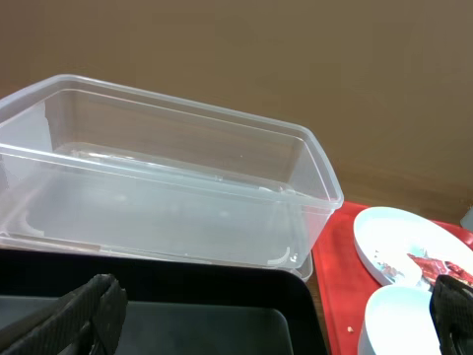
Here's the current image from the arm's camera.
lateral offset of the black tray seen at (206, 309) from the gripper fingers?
Left: 6.1 cm
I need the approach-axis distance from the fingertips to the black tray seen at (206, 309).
12.6 cm
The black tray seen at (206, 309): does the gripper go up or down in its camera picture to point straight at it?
Down
